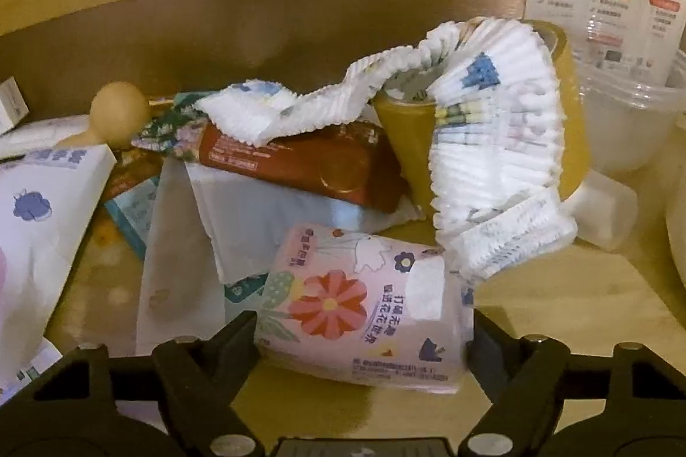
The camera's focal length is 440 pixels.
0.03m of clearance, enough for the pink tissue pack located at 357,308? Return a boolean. False
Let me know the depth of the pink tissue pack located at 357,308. Approx. 5.0in.
